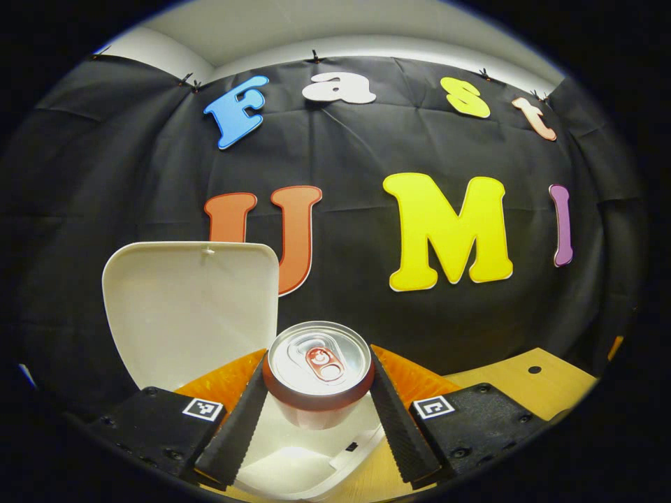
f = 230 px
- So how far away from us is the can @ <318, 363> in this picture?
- 106mm
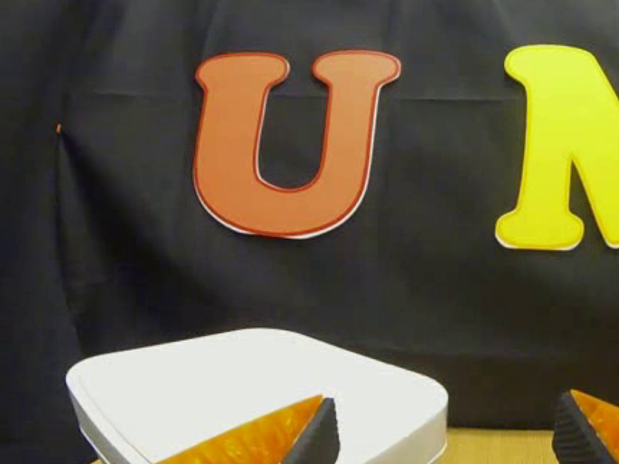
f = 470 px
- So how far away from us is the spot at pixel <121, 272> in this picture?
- 742mm
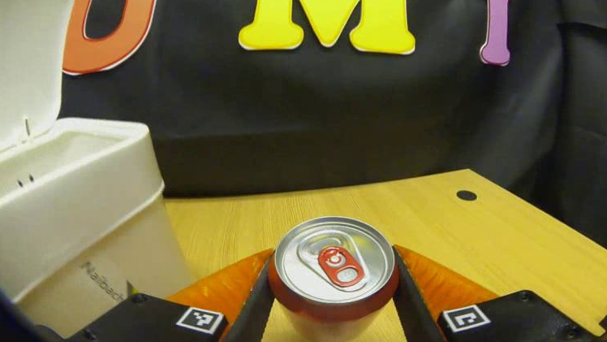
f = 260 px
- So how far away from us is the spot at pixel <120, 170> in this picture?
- 118mm
